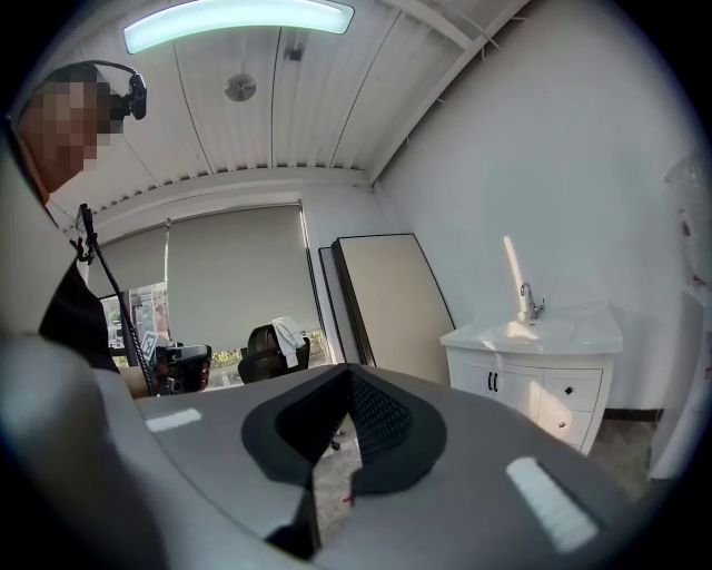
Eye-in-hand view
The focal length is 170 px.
Is it more than 1.2 m from the camera to the spot at pixel (310, 172)? Yes or no?
Answer: yes
Is it more than 2 m from the camera to the spot at pixel (437, 255)? Yes or no?
Answer: no
Is it more than 1.1 m from the camera to the spot at pixel (251, 265)? Yes or no?
Answer: yes
Is it more than 4.1 m from the camera to the spot at pixel (280, 294)? Yes or no?
Answer: no
Is it more than 0.7 m from the camera to the spot at pixel (438, 303)? Yes or no?
Answer: yes
Is it more than 0.7 m from the camera to the spot at pixel (403, 151)? Yes or no?
Answer: yes
